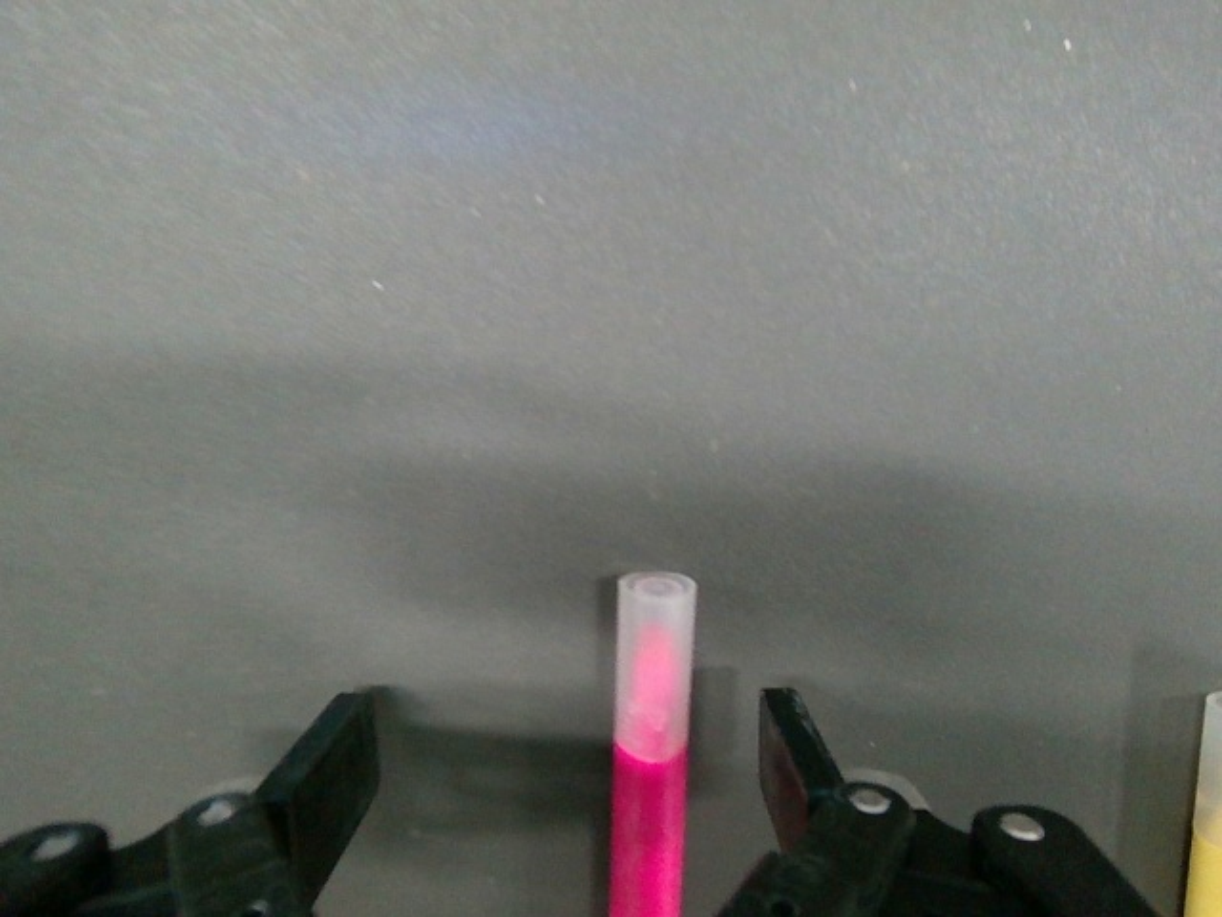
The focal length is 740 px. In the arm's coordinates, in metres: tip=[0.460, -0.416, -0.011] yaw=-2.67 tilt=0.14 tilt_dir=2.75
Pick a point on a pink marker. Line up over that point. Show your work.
Pink marker: pixel (648, 824)
Where the gripper would land: (570, 746)
Offset right in the picture ≈ 0.016 m
Offset up in the picture ≈ -0.009 m
Picture right, in the arm's axes = (cos(yaw), sin(yaw)) = (cos(-2.67), sin(-2.67)) = (-0.891, -0.454)
Picture up, in the arm's axes = (-sin(yaw), cos(yaw)) = (0.454, -0.891)
Move = offset right × picture right + offset up × picture up = 0.016 × (-0.891, -0.454) + (-0.009) × (0.454, -0.891) = (-0.018, 0.001) m
Target = tip + move = (0.460, -0.416) + (-0.018, 0.001) = (0.442, -0.415) m
Length of the move = √((-0.018)² + 0.001²) = 0.018 m
Lined up already (within 0.02 m)? 0.018 < 0.02, so yes
